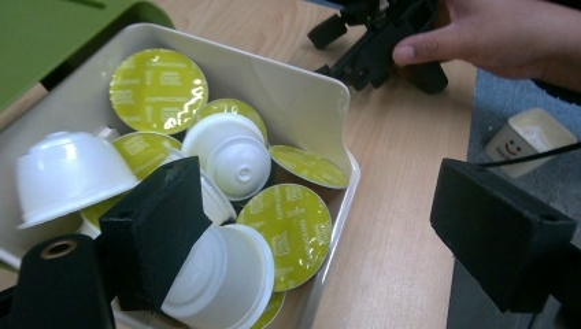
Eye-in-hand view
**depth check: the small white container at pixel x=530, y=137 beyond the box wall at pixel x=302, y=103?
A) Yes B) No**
A) Yes

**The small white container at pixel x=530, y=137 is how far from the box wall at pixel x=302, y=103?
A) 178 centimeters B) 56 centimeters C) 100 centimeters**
C) 100 centimeters

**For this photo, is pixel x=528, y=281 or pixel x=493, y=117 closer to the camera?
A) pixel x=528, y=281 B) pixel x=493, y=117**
A) pixel x=528, y=281

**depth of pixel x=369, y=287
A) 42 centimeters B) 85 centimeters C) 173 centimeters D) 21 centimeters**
D) 21 centimeters

